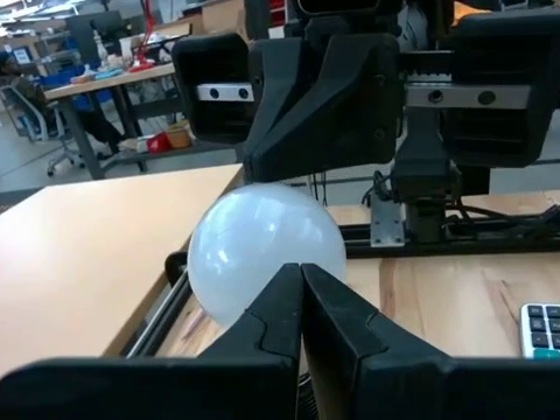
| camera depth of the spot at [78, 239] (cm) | 83.9 |
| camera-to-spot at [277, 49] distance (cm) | 19.6 |
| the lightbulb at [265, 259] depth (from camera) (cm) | 12.6 |
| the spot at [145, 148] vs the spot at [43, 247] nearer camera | spot at [43, 247] |
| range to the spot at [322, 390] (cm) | 7.9 |
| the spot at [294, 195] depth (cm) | 14.1 |
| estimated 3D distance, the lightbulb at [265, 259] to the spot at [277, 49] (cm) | 12.1 |
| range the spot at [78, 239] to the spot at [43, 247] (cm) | 8.4 |
